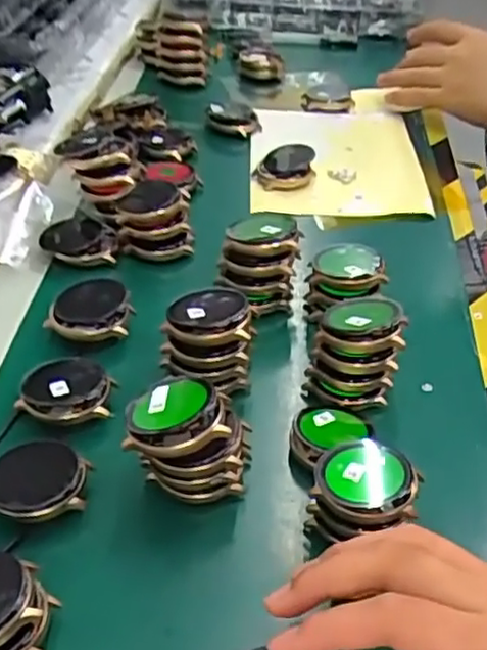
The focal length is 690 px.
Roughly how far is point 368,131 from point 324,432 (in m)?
0.396

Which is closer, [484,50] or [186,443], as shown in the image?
[186,443]

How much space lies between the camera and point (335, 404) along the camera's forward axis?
372mm

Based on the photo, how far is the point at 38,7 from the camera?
0.778 metres

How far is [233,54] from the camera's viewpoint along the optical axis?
800mm

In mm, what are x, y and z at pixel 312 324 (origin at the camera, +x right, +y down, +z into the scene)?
(45, 1, 442)

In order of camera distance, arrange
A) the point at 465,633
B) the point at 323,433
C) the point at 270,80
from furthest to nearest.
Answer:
the point at 270,80 → the point at 323,433 → the point at 465,633

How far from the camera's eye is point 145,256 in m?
0.494

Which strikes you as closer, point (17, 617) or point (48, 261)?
point (17, 617)

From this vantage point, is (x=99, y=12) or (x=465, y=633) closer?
(x=465, y=633)

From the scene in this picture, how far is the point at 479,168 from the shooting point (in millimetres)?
2346

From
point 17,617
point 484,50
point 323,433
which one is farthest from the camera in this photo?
point 484,50

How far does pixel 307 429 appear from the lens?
34.8 cm

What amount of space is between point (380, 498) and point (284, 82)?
0.591 m

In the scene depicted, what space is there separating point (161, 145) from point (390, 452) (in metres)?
0.393

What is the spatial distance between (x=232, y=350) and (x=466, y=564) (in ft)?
0.556

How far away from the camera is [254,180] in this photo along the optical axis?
58.4cm

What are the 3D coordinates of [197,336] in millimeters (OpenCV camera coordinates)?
(-23, 7, 358)

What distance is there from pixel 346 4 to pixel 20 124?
17.35 inches

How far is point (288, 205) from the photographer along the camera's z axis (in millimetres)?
568

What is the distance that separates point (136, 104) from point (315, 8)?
1.003 feet

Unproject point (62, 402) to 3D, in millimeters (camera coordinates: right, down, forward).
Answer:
(-91, 40, 356)

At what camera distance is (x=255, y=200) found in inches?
22.85
